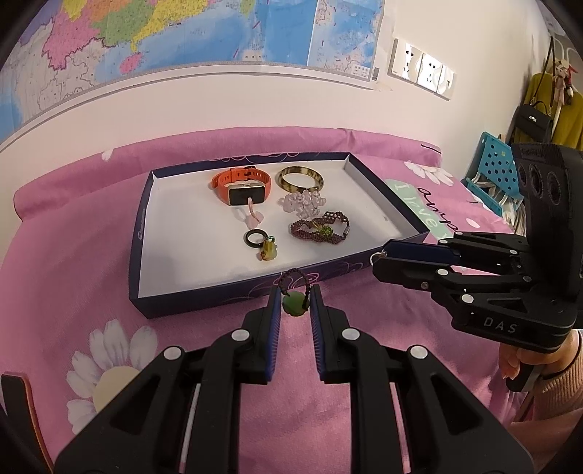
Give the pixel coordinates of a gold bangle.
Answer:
(301, 178)

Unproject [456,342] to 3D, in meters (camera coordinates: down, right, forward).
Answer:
(0.105, 0.160, 0.158)

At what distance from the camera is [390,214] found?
0.279 metres

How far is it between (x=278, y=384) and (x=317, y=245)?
13.7cm

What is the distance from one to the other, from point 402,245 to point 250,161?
8.63 inches

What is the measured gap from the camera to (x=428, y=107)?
42.0 cm

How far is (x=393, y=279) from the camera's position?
5.43 inches

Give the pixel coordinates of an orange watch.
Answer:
(241, 185)

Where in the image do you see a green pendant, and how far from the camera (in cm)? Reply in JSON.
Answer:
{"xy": [293, 305], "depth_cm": 11.8}

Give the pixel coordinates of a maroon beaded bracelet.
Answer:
(321, 230)

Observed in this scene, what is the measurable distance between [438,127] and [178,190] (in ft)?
2.112

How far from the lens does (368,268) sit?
21.4cm

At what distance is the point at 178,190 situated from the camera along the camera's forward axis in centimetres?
25.5

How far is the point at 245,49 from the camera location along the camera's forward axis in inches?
9.48

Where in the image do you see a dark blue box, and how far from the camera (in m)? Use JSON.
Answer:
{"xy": [139, 234], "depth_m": 0.169}

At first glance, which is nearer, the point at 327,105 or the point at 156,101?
the point at 156,101

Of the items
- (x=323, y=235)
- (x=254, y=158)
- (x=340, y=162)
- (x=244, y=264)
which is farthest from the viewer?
(x=340, y=162)

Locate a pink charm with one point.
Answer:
(253,218)

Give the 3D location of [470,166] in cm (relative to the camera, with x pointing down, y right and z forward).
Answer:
(-28.0, 72.4, 67.3)

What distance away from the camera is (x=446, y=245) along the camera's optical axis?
0.459ft

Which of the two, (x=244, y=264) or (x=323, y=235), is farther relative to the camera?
(x=323, y=235)

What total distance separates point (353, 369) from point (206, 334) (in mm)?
122

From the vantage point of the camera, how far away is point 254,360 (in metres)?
0.069
